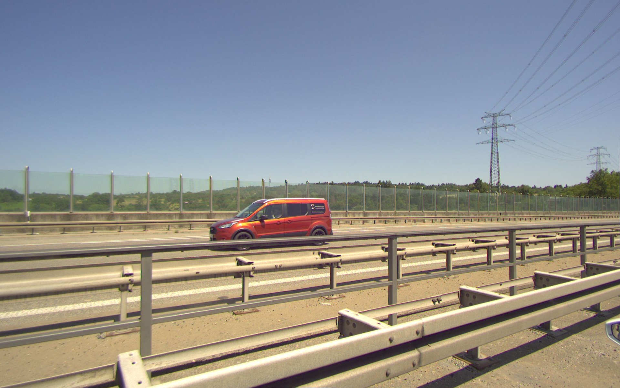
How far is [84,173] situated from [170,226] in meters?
5.67

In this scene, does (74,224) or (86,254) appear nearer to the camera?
(86,254)

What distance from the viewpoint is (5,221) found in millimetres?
16172

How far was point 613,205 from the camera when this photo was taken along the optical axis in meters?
62.9

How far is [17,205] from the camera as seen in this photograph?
1744 cm

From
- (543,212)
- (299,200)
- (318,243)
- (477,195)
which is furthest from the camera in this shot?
(543,212)

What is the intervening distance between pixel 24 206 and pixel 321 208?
1682 cm

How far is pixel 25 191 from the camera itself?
17.5 m

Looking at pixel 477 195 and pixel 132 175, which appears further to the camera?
pixel 477 195

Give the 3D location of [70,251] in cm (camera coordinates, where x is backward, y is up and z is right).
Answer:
(-1028, -172, -782)

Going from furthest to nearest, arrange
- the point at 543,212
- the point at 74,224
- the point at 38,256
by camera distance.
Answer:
the point at 543,212
the point at 74,224
the point at 38,256

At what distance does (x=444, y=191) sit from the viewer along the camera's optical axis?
118 feet

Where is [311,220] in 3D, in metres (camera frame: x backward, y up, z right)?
(-12.44, -0.89, -0.03)

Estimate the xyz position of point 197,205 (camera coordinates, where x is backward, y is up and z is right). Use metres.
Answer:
(-22.13, -0.64, -7.98)

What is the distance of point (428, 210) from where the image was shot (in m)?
34.3

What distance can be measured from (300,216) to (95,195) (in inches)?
573

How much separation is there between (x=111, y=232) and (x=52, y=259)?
10.1 metres

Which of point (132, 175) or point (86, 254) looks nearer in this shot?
point (86, 254)

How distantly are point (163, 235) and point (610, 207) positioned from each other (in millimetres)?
79698

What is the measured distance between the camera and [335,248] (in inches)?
429

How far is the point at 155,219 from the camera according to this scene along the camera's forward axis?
1974 cm

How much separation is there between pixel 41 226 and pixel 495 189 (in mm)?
45360

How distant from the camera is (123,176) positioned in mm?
20023
